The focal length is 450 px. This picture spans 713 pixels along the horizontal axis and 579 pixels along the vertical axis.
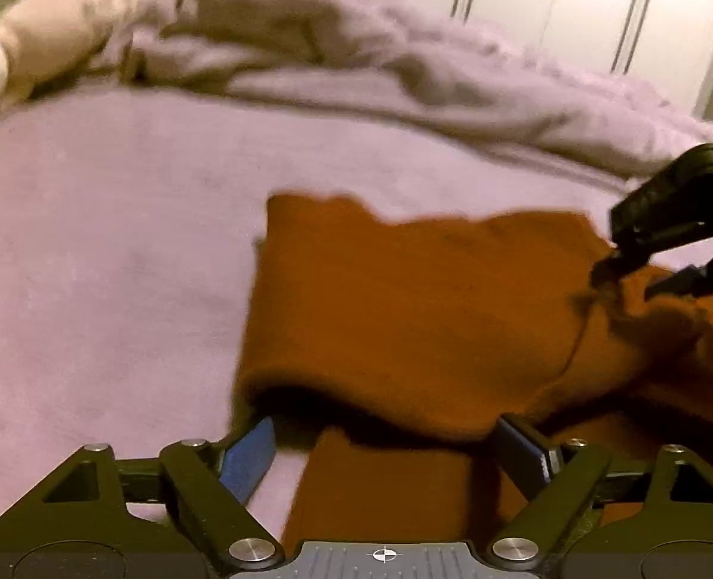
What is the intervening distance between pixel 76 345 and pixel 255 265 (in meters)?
0.11

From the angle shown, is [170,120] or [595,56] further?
[595,56]

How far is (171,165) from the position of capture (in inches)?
13.74

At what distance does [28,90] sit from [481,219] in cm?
66.3

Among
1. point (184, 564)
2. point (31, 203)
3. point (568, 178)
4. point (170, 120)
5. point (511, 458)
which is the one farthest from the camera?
point (568, 178)

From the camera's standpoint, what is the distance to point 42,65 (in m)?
0.47

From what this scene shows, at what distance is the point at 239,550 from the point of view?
0.06 meters

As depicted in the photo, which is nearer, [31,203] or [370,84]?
[31,203]

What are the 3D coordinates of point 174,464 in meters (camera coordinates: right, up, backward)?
(-0.041, -0.038, -0.088)

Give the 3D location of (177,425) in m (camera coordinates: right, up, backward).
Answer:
(-0.070, -0.052, -0.158)

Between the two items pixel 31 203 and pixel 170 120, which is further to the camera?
pixel 170 120

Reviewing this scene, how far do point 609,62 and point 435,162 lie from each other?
6.389 feet

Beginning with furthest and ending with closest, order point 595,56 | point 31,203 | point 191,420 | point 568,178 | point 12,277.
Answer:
point 595,56 > point 568,178 > point 31,203 > point 12,277 > point 191,420

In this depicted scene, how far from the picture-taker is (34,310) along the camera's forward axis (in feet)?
0.63

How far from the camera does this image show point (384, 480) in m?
0.14

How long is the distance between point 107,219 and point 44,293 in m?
0.08

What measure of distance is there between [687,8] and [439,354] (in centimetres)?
239.7

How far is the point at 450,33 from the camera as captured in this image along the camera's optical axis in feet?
2.13

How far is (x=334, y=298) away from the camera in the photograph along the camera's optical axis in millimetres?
184

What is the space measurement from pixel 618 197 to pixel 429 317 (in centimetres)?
43.7

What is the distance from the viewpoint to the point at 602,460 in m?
0.09

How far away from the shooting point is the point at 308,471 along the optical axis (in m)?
0.15

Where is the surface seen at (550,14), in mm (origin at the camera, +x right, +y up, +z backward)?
(890, 1324, -1676)
